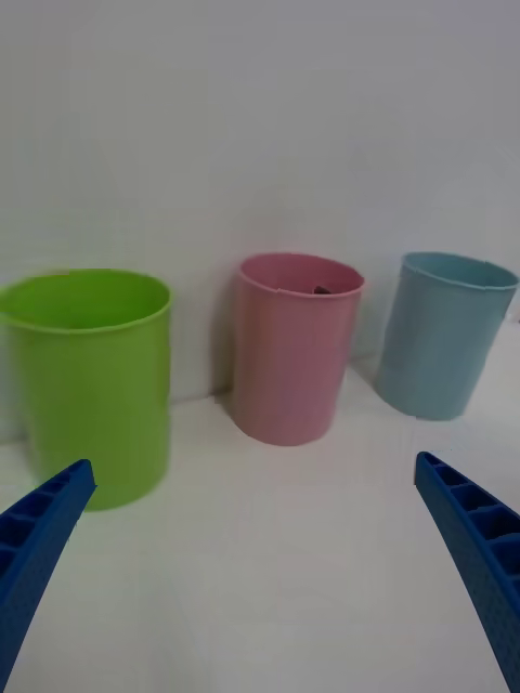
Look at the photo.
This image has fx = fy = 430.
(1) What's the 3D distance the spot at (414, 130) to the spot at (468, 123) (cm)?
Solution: 11.0
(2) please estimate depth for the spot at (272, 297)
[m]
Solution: 0.475
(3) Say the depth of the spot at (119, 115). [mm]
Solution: 444
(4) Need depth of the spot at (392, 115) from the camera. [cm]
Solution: 59.6
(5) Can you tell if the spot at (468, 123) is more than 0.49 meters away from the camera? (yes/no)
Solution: Yes
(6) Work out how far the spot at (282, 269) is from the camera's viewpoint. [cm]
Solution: 60.8
